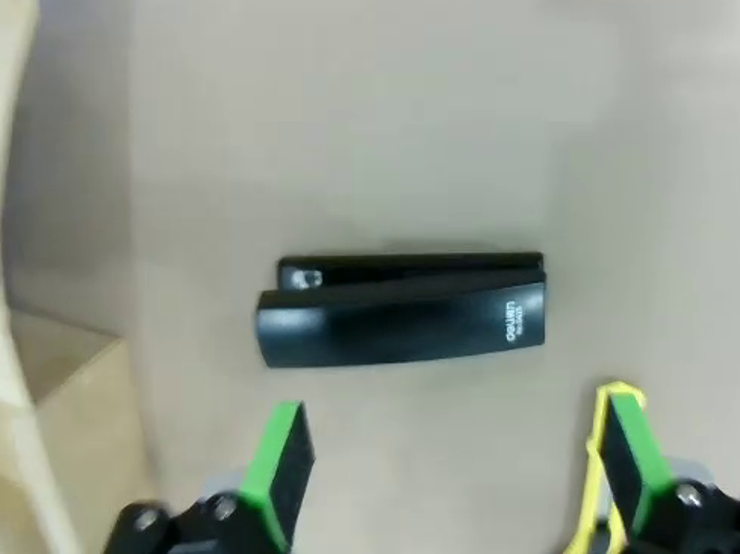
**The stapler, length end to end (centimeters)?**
11.0 cm

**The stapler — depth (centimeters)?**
20.2 cm

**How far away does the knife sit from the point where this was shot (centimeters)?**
26.9 cm

